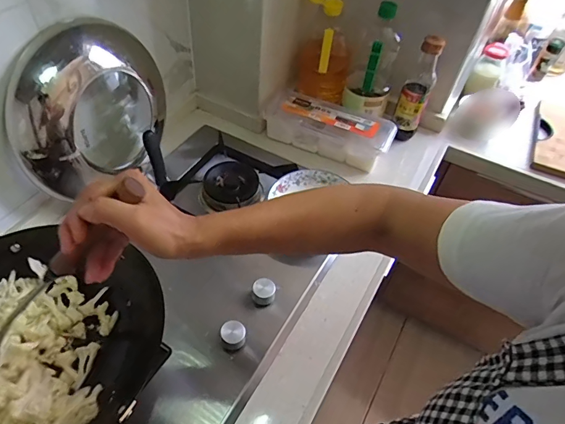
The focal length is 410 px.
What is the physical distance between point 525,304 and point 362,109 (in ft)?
2.168

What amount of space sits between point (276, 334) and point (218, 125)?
0.543 meters

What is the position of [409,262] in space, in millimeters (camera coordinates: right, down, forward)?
(125, 50, 420)

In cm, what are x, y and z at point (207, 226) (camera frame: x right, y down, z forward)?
(-6.8, 1.3, 37.1)

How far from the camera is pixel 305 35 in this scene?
42.66 inches

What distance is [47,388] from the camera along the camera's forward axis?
485 millimetres

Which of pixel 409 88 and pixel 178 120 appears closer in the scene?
pixel 409 88

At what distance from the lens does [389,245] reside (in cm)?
41.2

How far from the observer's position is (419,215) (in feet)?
1.300

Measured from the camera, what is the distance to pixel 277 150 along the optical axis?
37.46 inches

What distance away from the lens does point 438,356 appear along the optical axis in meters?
1.544

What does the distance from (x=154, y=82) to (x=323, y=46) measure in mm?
366

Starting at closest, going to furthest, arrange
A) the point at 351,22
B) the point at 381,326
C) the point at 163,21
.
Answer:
1. the point at 163,21
2. the point at 351,22
3. the point at 381,326

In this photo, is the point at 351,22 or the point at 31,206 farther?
the point at 351,22

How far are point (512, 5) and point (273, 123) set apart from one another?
0.582m

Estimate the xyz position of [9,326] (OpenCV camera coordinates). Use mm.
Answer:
(-350, 147, 510)

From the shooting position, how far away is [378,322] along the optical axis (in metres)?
1.515

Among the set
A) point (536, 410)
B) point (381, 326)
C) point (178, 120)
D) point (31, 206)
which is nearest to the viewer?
point (536, 410)

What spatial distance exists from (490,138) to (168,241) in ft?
3.319

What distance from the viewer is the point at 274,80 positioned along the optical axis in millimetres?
901

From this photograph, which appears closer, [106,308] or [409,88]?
[106,308]

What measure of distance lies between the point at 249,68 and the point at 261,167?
68.0cm

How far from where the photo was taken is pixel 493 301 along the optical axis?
0.320 meters
